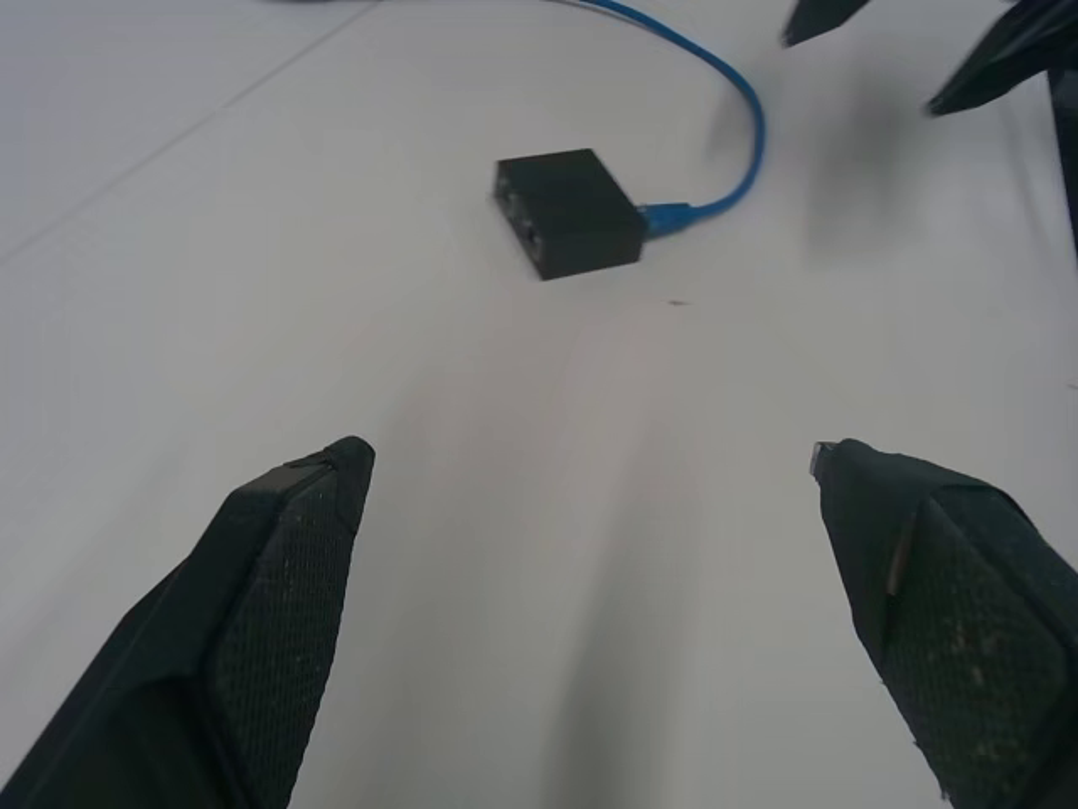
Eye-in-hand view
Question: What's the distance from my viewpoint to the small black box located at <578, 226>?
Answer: 24.7 centimeters

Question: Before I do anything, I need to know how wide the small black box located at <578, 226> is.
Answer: 4.6 centimeters

